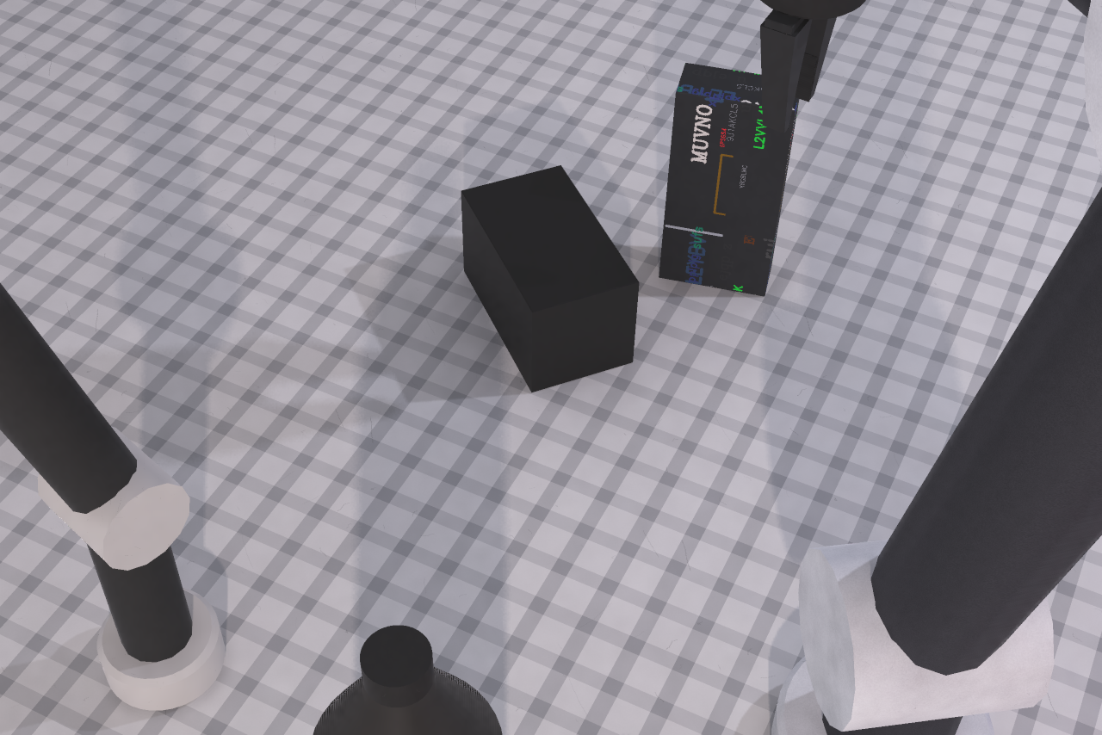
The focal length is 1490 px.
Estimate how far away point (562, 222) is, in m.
1.14
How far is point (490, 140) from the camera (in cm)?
135.2
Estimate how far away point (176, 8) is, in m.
1.49
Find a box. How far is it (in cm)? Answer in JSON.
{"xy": [723, 182], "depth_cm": 114.3}
